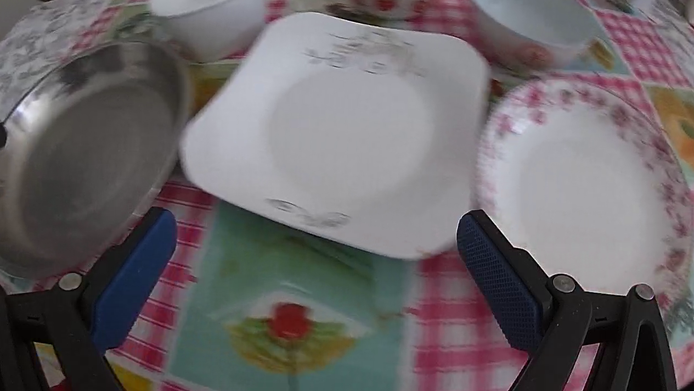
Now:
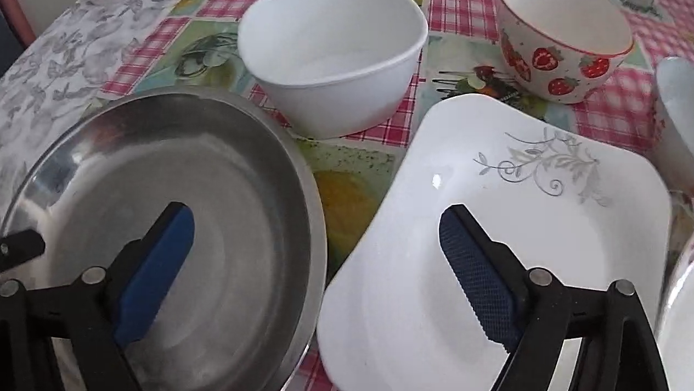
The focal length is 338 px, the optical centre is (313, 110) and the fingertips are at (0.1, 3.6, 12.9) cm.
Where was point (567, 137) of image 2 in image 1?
[382, 30]
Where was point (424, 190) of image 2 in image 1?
[265, 77]
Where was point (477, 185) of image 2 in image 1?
[309, 71]
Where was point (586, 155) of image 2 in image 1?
[400, 41]
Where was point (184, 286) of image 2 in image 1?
[113, 161]
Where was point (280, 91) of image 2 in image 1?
[170, 23]
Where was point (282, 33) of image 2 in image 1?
out of view
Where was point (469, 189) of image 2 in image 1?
[302, 74]
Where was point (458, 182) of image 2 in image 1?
[293, 70]
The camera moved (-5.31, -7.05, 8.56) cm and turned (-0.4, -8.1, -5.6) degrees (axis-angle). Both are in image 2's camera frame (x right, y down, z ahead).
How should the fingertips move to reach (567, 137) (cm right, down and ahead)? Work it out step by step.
Same point in image 1: (382, 30)
Lens distortion: too large to triangulate
Depth ≈ 15.3 cm
Right of the camera ≈ 14.5 cm
Down from the camera ≈ 1.5 cm
Offset = (right, down, depth) - fingertips = (14.5, 1.5, 15.3) - (0.1, 3.6, 12.9) = (14.4, -2.1, 2.4) cm
Between the fingers? no
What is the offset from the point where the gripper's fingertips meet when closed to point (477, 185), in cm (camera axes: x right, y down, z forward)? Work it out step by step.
Same point in image 1: (309, 71)
Lens distortion: too large to triangulate
Depth ≈ 16.5 cm
Right of the camera ≈ 8.9 cm
Down from the camera ≈ 4.0 cm
Offset = (right, down, depth) - fingertips = (8.9, 4.0, 16.5) - (0.1, 3.6, 12.9) = (8.8, 0.4, 3.6) cm
Between the fingers? no
